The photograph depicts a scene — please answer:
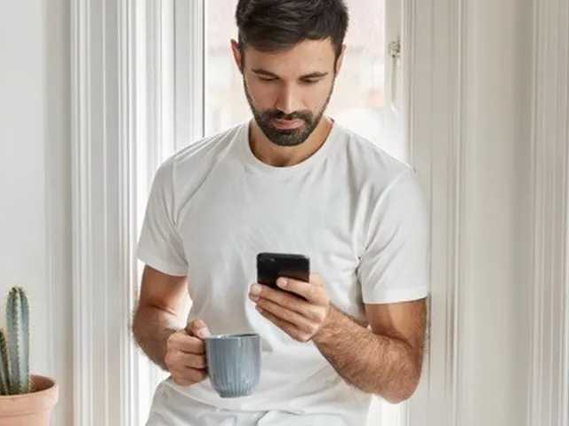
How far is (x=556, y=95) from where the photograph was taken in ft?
6.37

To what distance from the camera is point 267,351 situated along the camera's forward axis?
2201mm

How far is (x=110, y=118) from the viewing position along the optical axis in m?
2.45

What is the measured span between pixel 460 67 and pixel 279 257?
20.2 inches

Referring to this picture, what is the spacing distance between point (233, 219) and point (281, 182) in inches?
4.7

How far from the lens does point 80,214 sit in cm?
250

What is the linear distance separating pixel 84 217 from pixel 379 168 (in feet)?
2.27

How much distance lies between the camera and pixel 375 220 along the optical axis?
7.07 feet

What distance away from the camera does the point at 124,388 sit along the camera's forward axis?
249 centimetres

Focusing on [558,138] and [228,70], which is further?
[228,70]

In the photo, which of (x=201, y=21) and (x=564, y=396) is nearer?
(x=564, y=396)

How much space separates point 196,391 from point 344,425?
0.29 metres

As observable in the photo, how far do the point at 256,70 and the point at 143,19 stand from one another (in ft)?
1.56

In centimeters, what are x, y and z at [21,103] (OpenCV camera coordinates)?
(-57, -24, 252)

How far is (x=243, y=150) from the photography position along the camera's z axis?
2259 mm

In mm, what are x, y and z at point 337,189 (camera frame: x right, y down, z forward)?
(99, -44, 2184)

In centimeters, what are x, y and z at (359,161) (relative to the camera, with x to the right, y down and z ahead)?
(14, -10, 219)

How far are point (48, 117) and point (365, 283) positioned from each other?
2.74ft

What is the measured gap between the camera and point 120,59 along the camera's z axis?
7.97 ft

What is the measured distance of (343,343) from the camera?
205 centimetres
